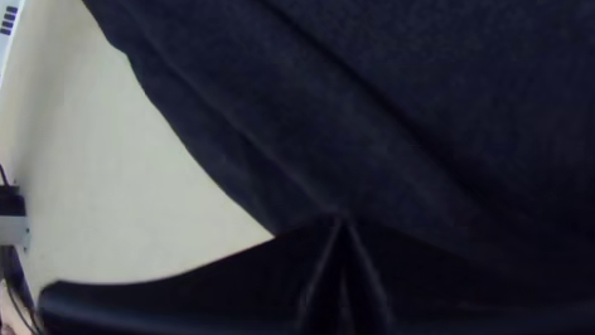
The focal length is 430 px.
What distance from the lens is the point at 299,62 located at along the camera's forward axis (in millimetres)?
188

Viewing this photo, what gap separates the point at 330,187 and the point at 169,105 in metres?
0.133

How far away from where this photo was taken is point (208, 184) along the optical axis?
0.256 metres

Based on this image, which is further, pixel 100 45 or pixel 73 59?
pixel 73 59

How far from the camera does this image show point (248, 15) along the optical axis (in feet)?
0.671

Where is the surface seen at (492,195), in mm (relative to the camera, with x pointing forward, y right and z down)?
(139, 67, 11)

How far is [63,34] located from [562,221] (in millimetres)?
516

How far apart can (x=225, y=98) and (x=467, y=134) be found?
4.82 inches

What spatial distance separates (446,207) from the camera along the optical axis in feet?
0.482

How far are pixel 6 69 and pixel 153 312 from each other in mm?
823

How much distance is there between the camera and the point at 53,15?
480mm

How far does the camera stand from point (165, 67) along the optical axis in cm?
25.8

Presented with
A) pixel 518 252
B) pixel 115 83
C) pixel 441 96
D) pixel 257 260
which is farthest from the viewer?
pixel 115 83

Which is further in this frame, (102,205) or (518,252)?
(102,205)

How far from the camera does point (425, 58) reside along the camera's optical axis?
0.511ft

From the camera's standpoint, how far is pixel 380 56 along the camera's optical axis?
167 mm

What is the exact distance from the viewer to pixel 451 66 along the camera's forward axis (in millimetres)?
149

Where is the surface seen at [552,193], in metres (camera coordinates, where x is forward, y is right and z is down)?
(0.125, 0.083, 0.011)

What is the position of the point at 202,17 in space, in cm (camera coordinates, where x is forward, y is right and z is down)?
(22.6, -5.4, -8.2)

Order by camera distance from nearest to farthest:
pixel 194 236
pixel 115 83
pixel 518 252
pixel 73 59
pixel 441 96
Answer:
pixel 518 252, pixel 441 96, pixel 194 236, pixel 115 83, pixel 73 59

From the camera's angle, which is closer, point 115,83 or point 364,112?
point 364,112

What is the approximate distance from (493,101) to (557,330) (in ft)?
0.387

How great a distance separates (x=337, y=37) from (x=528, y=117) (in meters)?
0.088
